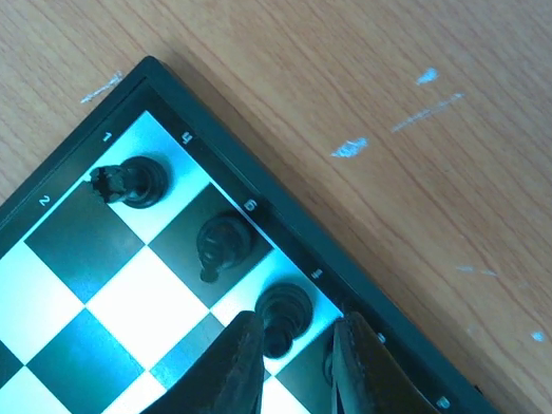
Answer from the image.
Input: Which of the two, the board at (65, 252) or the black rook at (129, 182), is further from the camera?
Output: The board.
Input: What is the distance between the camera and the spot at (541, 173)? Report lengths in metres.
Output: 0.146 metres.
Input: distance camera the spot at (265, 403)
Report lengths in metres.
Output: 0.146 metres.
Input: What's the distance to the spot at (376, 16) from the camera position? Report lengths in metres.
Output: 0.147 metres.
